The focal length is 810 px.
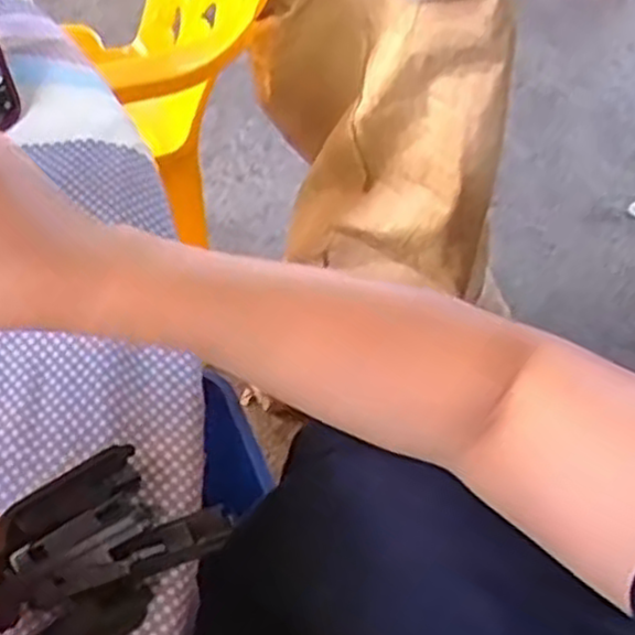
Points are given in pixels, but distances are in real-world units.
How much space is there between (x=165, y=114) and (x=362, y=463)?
726mm

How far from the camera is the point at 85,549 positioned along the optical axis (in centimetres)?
29.2

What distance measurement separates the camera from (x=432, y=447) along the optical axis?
39.5 cm

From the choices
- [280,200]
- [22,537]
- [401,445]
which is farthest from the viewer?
[280,200]

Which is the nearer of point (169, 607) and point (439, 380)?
point (169, 607)

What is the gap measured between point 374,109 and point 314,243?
0.879ft

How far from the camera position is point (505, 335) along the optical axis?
0.395 m

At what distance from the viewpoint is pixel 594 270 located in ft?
5.494

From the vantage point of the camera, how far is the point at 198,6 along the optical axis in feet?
3.388

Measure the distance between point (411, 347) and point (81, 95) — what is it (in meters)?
0.271

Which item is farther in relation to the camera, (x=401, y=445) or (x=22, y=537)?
(x=401, y=445)

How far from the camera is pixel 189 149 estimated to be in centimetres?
107.9

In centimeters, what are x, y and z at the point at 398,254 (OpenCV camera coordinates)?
(9.7, -7.7, 110.2)

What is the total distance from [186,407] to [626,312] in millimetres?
1394

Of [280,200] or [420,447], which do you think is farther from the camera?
[280,200]

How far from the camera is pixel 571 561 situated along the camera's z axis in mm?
370

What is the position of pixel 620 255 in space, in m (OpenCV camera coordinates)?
(0.559, -0.105, 1.698)

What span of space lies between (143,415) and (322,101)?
77.3 cm

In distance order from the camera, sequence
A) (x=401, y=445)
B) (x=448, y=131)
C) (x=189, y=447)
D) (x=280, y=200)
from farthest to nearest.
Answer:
(x=280, y=200), (x=448, y=131), (x=401, y=445), (x=189, y=447)

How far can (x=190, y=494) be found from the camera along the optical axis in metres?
0.350

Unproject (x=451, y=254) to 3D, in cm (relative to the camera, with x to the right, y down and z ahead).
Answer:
(15.6, -7.2, 105.5)

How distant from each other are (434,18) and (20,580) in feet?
2.389

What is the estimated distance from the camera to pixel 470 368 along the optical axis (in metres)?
0.379
